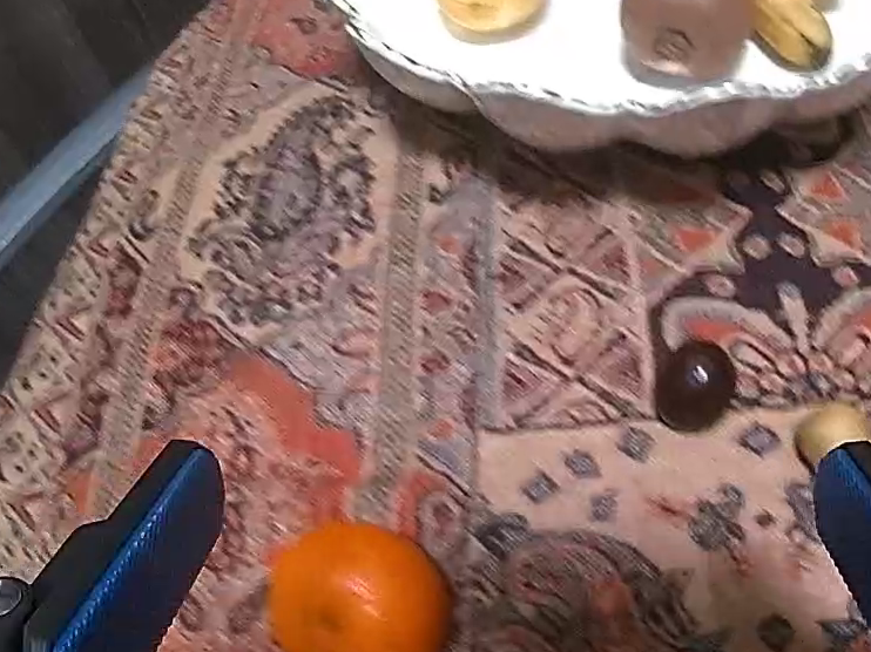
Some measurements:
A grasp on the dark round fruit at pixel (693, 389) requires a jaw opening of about 1.0 in.
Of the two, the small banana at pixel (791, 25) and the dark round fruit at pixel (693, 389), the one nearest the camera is the dark round fruit.
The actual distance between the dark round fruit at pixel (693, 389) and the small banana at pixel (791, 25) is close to 6.4 in.
